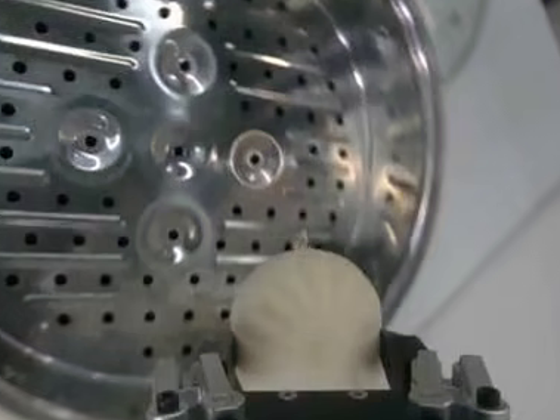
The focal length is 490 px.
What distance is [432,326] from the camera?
54.8 centimetres

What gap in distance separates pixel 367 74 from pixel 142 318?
21.8 cm

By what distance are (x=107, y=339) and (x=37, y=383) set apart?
5.1 centimetres

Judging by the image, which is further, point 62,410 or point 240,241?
point 240,241

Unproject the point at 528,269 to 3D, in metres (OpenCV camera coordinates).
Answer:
(0.292, 0.071, 0.566)

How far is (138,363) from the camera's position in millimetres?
303

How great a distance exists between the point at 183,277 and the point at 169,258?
0.63 inches

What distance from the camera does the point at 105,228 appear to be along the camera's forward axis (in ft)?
0.96

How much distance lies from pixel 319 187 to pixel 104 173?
0.14m

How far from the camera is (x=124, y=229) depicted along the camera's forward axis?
297 mm

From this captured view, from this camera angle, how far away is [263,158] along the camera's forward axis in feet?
1.08

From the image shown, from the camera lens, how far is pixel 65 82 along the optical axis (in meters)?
0.28

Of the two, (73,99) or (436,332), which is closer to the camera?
(73,99)

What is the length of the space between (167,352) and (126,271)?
59 millimetres

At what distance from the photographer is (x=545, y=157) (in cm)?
61.5

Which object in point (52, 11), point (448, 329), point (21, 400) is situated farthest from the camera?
point (448, 329)

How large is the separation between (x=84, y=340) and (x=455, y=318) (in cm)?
41.5

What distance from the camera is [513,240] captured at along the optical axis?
59.8 centimetres

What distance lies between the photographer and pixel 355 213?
0.35 meters

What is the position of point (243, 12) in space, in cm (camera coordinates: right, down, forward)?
(-2.3, -12.5, 31.8)

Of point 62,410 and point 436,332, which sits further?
point 436,332

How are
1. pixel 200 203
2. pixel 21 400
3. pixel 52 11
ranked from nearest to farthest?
pixel 21 400
pixel 52 11
pixel 200 203

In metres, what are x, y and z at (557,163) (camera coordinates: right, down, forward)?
(0.359, -0.060, 0.624)
